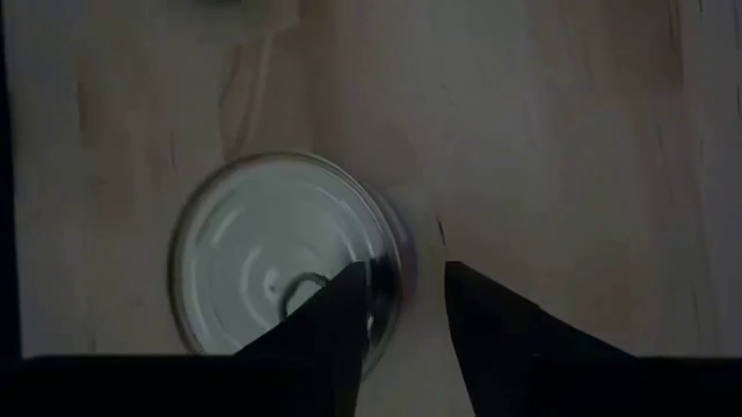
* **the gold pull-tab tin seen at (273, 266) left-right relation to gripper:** left
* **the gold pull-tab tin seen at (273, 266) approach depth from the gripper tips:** 1.1cm
